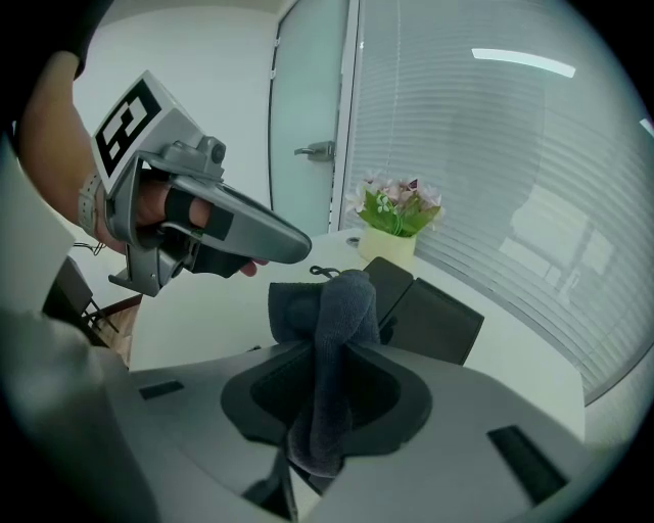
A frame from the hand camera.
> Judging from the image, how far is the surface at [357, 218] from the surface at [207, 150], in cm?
~51.3 cm.
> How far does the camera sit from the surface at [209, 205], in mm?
~81 mm.
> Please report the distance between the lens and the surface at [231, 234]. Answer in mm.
~91 mm.
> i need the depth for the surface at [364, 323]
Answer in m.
~0.101 m.
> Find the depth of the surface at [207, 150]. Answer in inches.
~3.8 in.
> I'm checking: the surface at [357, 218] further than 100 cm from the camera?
No.
